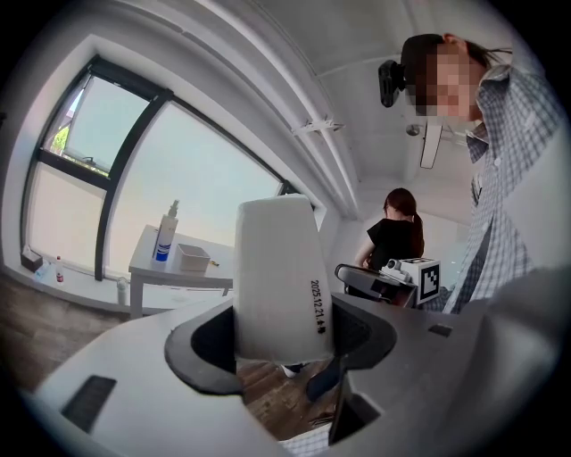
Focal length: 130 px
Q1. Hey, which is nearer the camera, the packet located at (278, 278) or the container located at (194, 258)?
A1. the packet

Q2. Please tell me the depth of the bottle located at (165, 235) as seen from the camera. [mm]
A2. about 369 mm

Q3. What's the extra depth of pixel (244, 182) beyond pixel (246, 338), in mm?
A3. about 1346 mm

